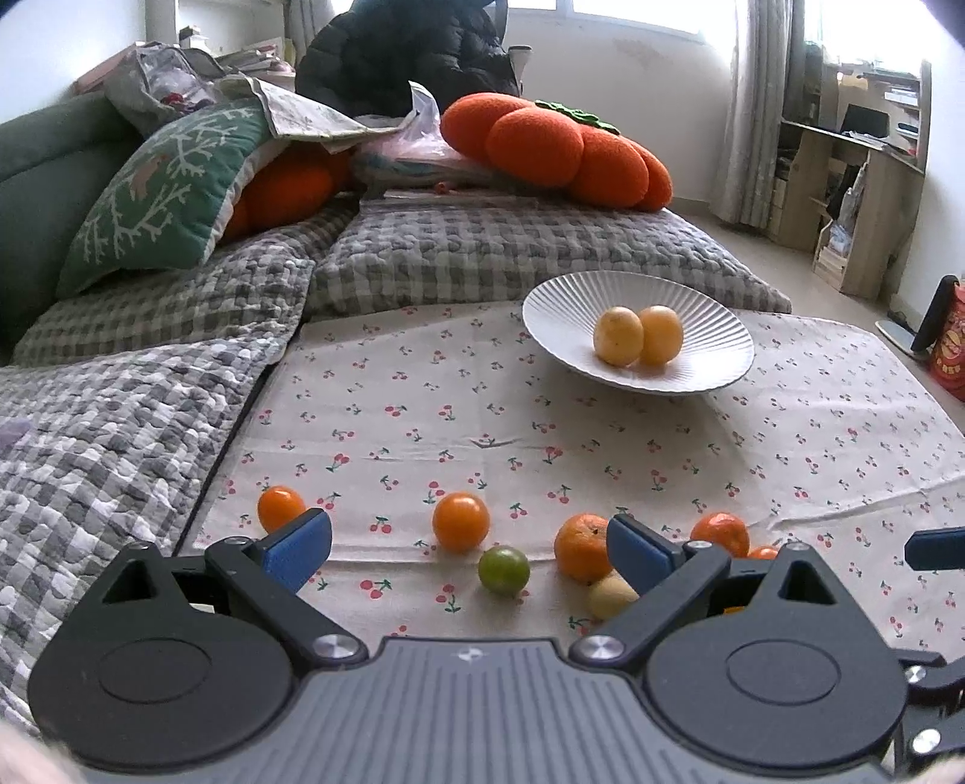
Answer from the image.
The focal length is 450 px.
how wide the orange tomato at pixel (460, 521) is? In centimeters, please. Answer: The orange tomato at pixel (460, 521): about 3.4 centimeters.
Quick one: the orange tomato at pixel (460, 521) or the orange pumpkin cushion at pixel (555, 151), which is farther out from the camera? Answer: The orange pumpkin cushion is deeper.
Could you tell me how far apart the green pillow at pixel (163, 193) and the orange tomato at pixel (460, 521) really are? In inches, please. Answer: I'd say 20.0 inches.
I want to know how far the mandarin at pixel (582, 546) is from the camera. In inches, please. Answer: It's roughly 8.9 inches from the lens.
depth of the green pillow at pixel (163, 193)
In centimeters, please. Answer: 39.8 centimeters from the camera.
